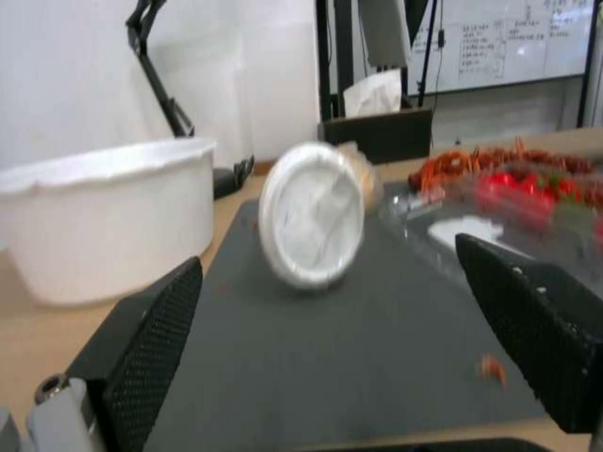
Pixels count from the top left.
Depth check: is the point at column 507, row 129 in front of the cup at pixel column 312, row 215 from the camera's point of view? Reply YES or NO.
NO
If you stretched a string from the point at column 491, row 228 straight to the cup at pixel column 312, row 215, how long would it be?
Roughly 18.3 cm in a straight line.
Quick sanity check: the point at column 491, row 228 more than 55 cm out from the camera? Reply YES or NO.
NO
Give an estimate of the distance between the point at column 109, row 17 and the point at column 551, row 76.
The distance is about 309.4 cm.
closer to camera: the point at column 544, row 27 or the point at column 114, row 97?
The point at column 114, row 97, I think.
How far off is the point at column 330, row 418 from whoever took this picture?
It's roughly 15.6 cm from the lens.
